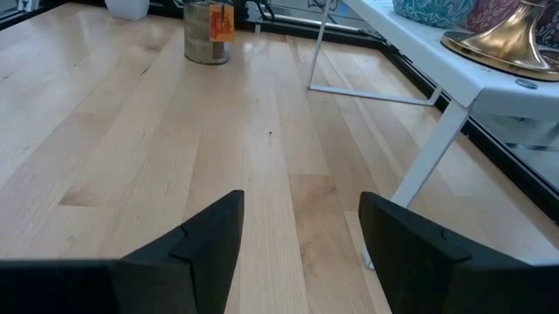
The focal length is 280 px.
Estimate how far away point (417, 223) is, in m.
0.077
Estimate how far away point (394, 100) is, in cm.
47.5
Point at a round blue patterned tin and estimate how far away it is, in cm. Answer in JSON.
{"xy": [441, 17], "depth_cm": 21.4}
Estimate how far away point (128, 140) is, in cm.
28.5
